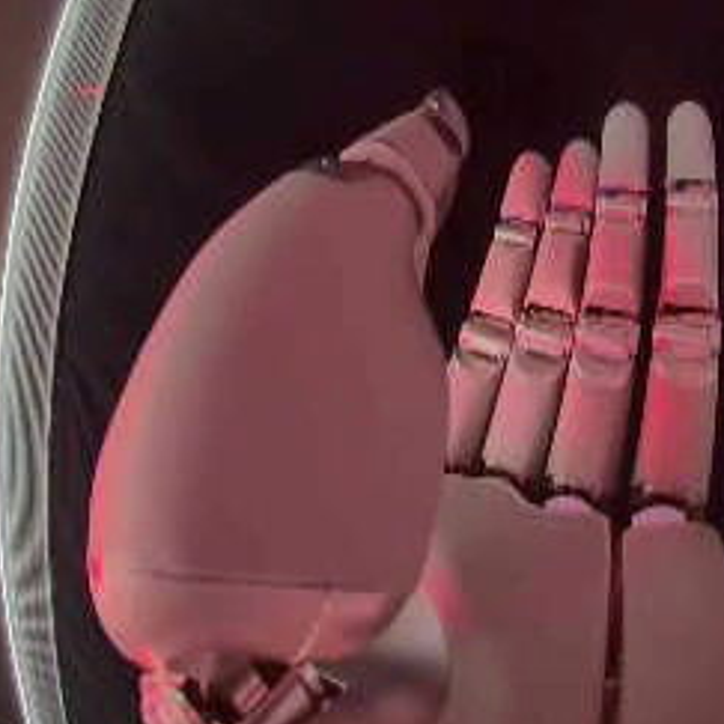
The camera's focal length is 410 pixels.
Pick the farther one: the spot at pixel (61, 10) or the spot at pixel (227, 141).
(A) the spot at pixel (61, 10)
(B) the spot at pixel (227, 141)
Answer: (A) the spot at pixel (61, 10)
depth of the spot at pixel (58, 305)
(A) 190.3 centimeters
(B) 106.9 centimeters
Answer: (B) 106.9 centimeters
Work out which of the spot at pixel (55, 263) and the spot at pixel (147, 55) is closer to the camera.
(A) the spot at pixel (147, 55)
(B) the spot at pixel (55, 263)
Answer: (A) the spot at pixel (147, 55)
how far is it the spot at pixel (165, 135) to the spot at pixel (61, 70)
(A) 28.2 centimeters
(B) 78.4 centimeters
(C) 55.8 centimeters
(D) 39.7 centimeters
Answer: (C) 55.8 centimeters
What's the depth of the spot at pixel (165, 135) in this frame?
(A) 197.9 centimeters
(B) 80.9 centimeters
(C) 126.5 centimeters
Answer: (B) 80.9 centimeters
